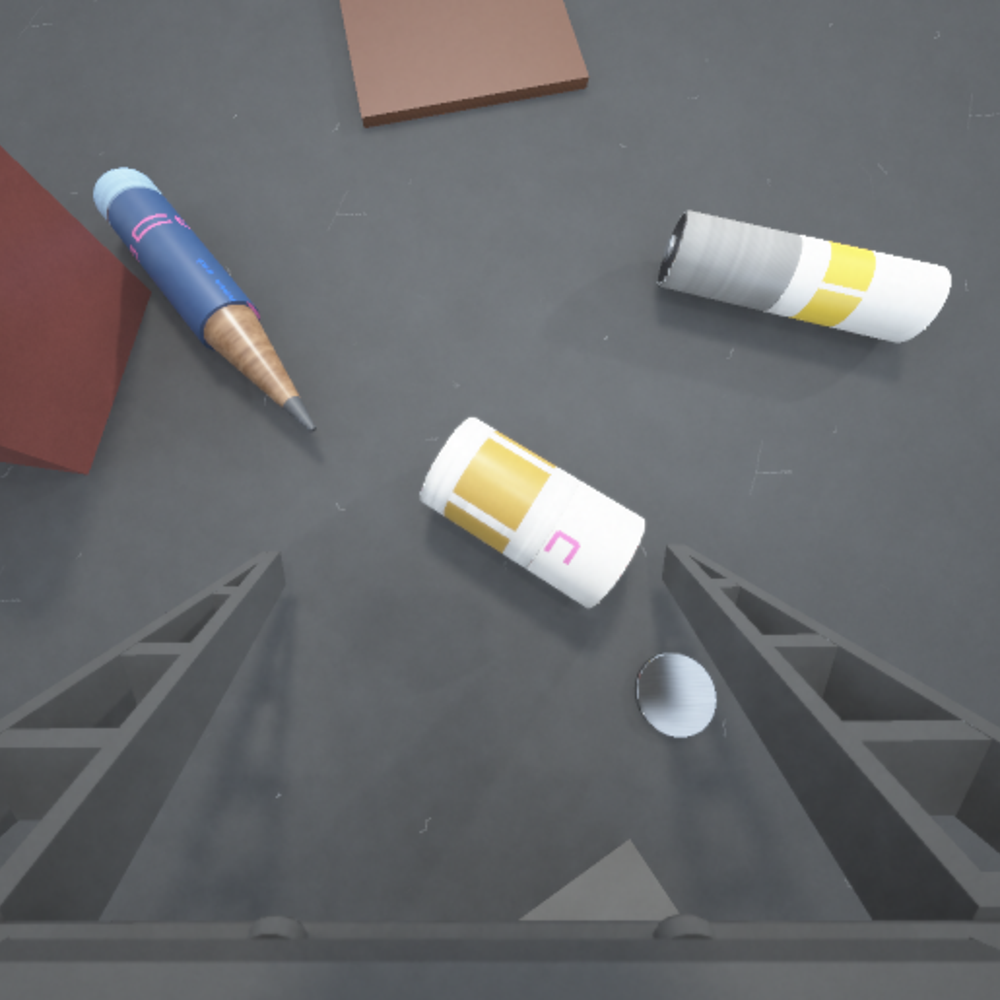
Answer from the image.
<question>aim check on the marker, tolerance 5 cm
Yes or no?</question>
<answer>no</answer>
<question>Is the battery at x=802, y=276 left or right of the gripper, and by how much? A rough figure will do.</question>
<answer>Just about 9 cm right.</answer>
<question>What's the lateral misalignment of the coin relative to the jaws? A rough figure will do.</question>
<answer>Something like 5 cm right.</answer>
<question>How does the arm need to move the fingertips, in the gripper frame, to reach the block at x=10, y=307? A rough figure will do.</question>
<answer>11 cm left, 6 cm up and 1 cm forward from the fingertips.</answer>
